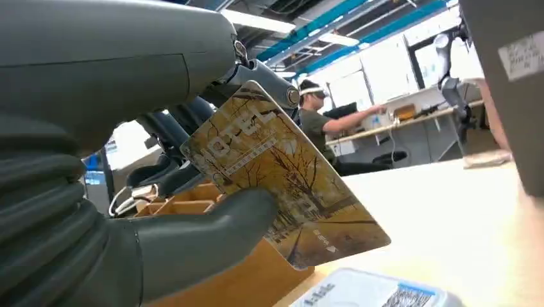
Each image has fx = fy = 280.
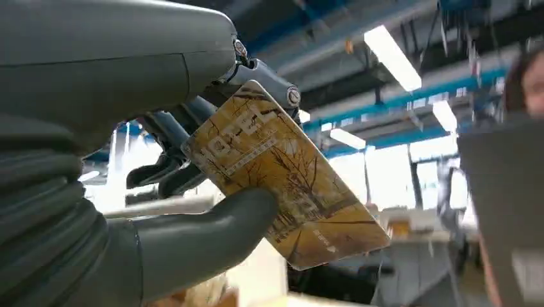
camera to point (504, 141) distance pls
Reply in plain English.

20.6 cm, roughly.

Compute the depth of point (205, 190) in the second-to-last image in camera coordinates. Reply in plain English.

That's 27.9 cm.

